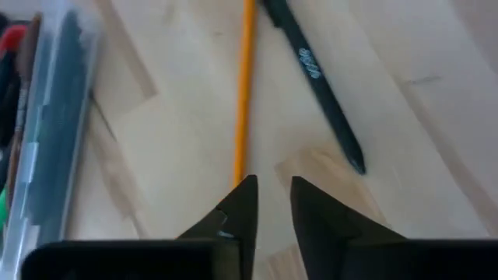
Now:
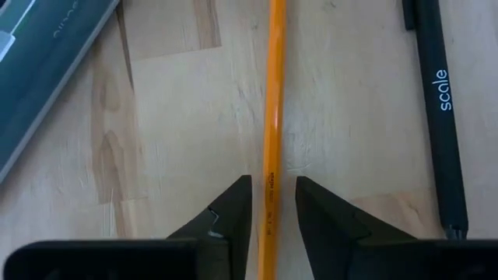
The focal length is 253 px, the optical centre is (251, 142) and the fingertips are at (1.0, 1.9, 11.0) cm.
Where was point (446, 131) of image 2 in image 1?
[323, 93]
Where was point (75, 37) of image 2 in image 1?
[71, 123]
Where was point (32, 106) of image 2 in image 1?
[64, 173]
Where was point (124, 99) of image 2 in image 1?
[114, 149]
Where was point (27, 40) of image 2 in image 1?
[46, 138]
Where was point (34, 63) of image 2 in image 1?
[54, 149]
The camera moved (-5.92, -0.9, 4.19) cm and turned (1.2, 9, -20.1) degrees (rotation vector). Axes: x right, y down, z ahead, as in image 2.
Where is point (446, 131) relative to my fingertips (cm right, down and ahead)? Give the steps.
Match in image 1: (323, 93)
Lens distortion: small
Corrected for the turn = (323, 93) rotated by (-1.2, -9, 20.1) degrees = (293, 120)
Shift in x = 293 − 446 = -153 px
Pixels from centre = 293 − 251 = 42 px
Depth = (focal length × move right − pixels from centre × move ahead) ÷ shift = (253 × (-5.92) − 42 × 4.19) ÷ (-153) = (-1497.76 − 175.98) ÷ (-153) = -1673.74 ÷ (-153) = 10.9 cm
Right of the camera = (x − centre x) × depth ÷ focal length = (446 − 251) × 10.9 ÷ 253 = 8.4 cm
Down from the camera = (y − centre y) × depth ÷ focal length = (131 − 142) × 10.9 ÷ 253 = -0.5 cm
From the fingertips = (right, down, depth) − fingertips = (8.4, -0.5, 10.9) − (1.0, 1.9, 11.0) = (7.4, -2.4, -0.1) cm
Between the fingers? no
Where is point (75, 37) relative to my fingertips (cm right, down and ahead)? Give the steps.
Match in image 1: (71, 123)
Lens distortion: small
Corrected for the turn = (71, 123) rotated by (-1.2, -9, 20.1) degrees = (25, 50)
Shift in x = 25 − 75 = -50 px
Pixels from centre = 25 − 251 = -226 px
Depth = (focal length × move right − pixels from centre × move ahead) ÷ shift = (253 × (-5.92) − (-226) × 4.19) ÷ (-50) = (-1497.76 − (-946.94)) ÷ (-50) = -550.82 ÷ (-50) = 11.0 cm
Right of the camera = (x − centre x) × depth ÷ focal length = (75 − 251) × 11.0 ÷ 253 = -7.7 cm
Down from the camera = (y − centre y) × depth ÷ focal length = (37 − 142) × 11.0 ÷ 253 = -4.6 cm
From the fingertips = (right, down, depth) − fingertips = (-7.7, -4.6, 11.0) − (1.0, 1.9, 11.0) = (-8.7, -6.5, 0.0) cm
Between the fingers? no
